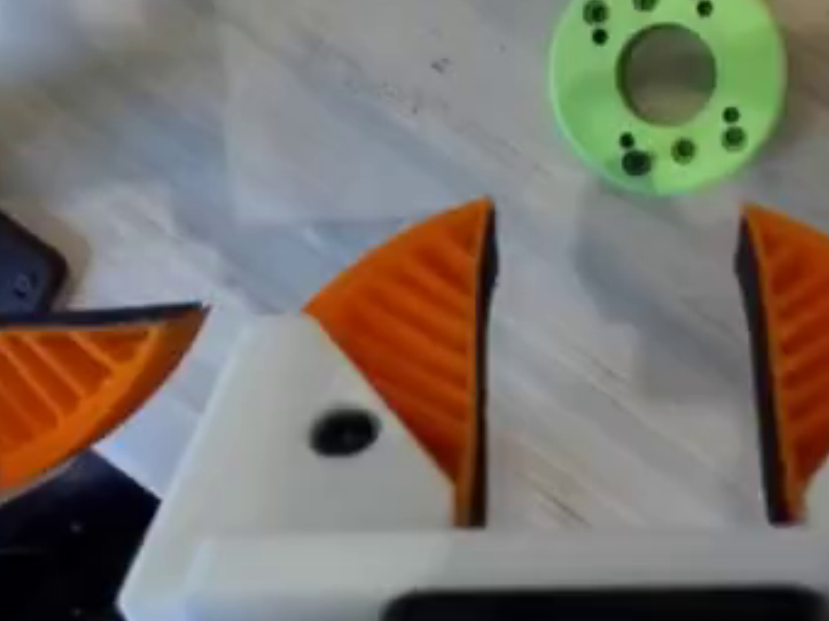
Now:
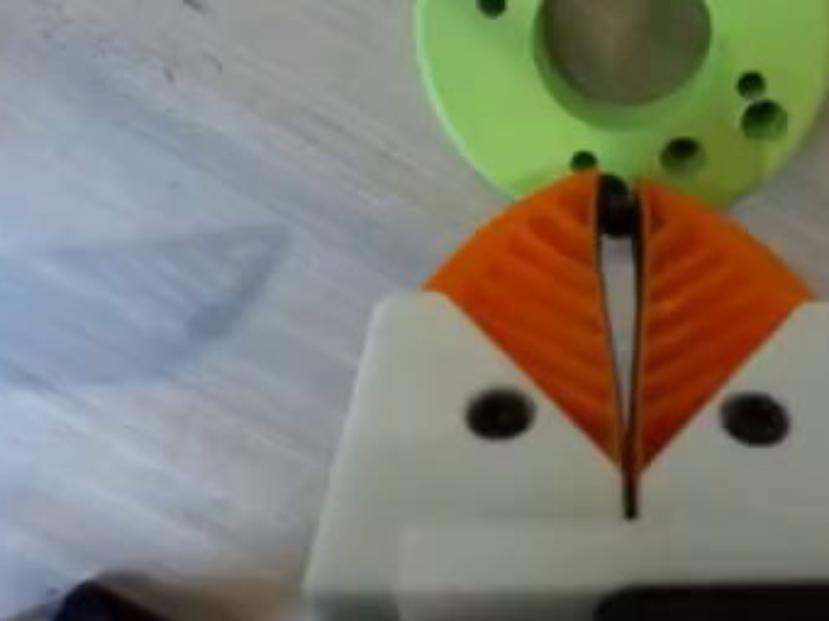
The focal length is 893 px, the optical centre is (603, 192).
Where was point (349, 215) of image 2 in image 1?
[509, 203]
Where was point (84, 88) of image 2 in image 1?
[362, 116]
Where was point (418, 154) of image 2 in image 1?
[556, 165]
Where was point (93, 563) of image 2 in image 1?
hidden
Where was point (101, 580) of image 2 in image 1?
hidden
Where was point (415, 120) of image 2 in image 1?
[557, 143]
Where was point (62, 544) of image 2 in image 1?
hidden
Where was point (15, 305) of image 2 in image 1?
[284, 258]
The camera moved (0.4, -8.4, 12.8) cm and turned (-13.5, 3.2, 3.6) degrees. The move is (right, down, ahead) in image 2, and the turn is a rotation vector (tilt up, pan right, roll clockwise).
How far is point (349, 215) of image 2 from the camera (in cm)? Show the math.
In image 1: (509, 203)
Lens distortion: small
Corrected for the turn = (509, 203) rotated by (13.5, -3.2, -3.6) degrees = (449, -4)
Disparity in y = -4 - 215 = -219 px
Pixels from centre = -4 - 192 = -196 px
Depth = (focal length · move down - pixels from centre · move ahead) / disparity = (893 · (-8.4) - (-196) · 12.8) / (-219) = (-7501.2 - (-2508.8)) / (-219) = -4992.4 / (-219) = 22.8 cm
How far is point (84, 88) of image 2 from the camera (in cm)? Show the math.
In image 1: (362, 116)
Lens distortion: small
Corrected for the turn = (362, 116) rotated by (13.5, -3.2, -3.6) degrees = (283, -89)
Disparity in x = 283 - 84 = 199 px
Pixels from centre = 283 - 603 = -320 px
Depth = (focal length · move right - pixels from centre · move ahead) / disparity = (893 · 0.4 - (-320) · 12.8) / 199 = (357.2 - (-4096)) / 199 = 4453.2 / 199 = 22.4 cm
